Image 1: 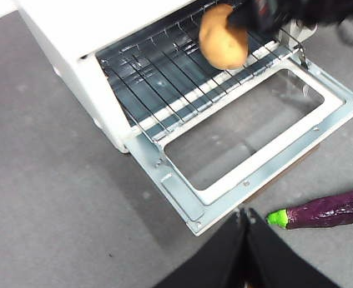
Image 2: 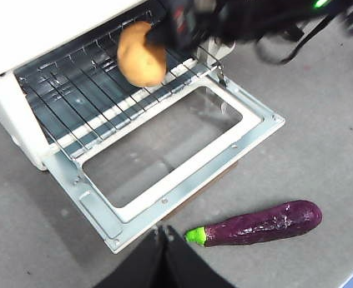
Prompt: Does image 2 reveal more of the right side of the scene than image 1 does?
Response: Yes

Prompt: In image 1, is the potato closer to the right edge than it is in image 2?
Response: Yes

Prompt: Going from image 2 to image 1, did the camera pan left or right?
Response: Left

